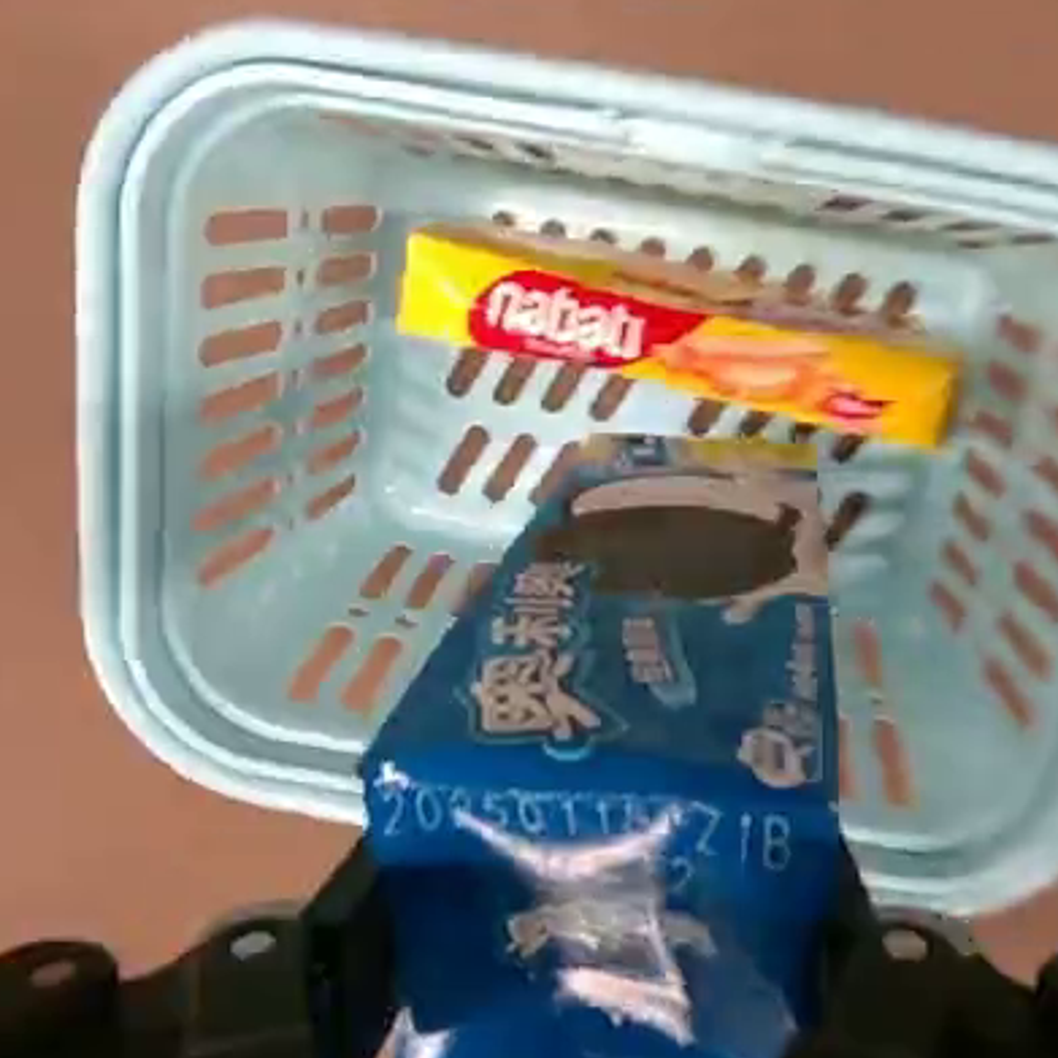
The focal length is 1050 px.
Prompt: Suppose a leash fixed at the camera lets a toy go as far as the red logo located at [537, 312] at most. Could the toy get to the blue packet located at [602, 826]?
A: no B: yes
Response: B

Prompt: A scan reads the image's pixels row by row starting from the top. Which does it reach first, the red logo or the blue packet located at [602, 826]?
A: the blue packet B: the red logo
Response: B

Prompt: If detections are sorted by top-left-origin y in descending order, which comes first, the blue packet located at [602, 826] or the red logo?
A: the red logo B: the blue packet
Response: B

